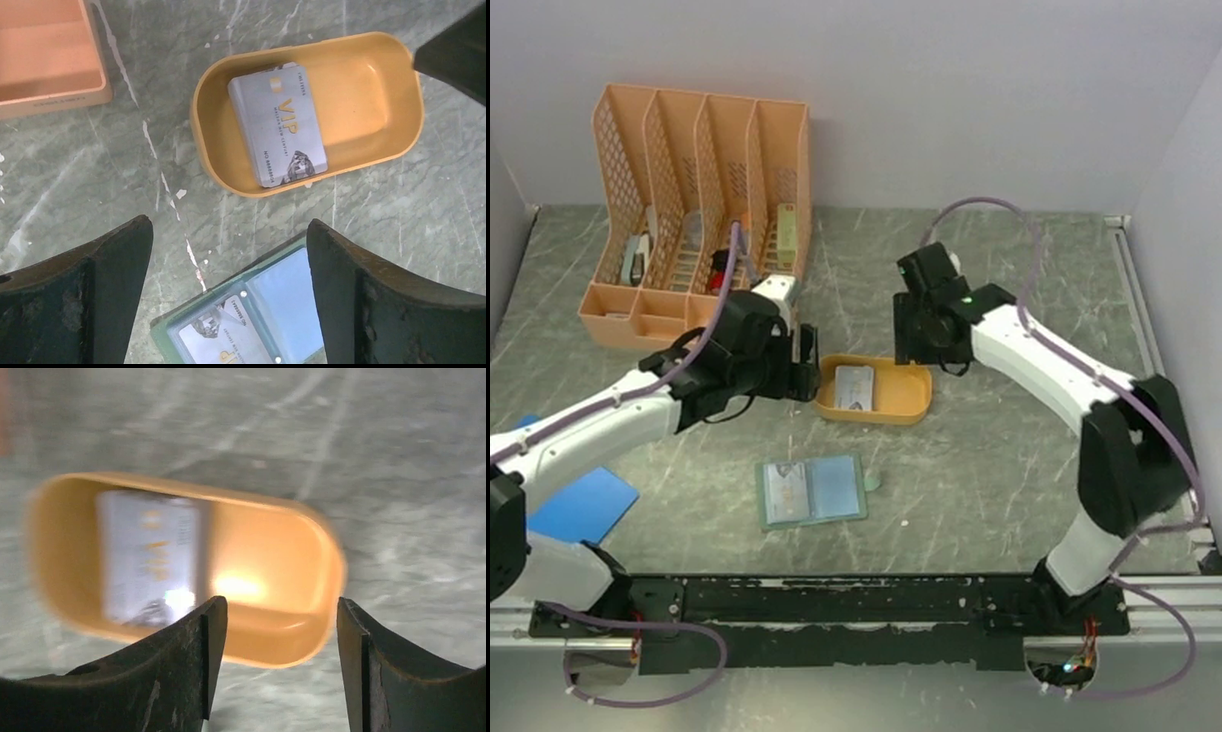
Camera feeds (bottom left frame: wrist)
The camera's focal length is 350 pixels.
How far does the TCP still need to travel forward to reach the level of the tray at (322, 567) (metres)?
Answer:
Around 0.072 metres to go.
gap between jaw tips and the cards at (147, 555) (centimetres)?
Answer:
About 11.5 centimetres straight-line.
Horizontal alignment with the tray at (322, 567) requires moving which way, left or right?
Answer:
Should be right.
